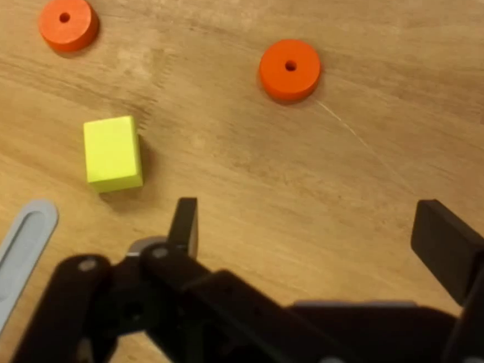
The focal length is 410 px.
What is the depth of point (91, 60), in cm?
26.3
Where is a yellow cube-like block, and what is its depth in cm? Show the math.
Location: (113, 162)
Endpoints: (107, 118), (116, 190)
Size in the image = √((116 − 107)² + (190 − 118)²) = 73 px
Actual size ≈ 4.0 cm
Distance from the camera = focal length × actual size ÷ size in the image = 410 × 4.0 ÷ 73 = 22.5 cm
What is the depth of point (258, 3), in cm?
26.4
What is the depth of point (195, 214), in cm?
14.3
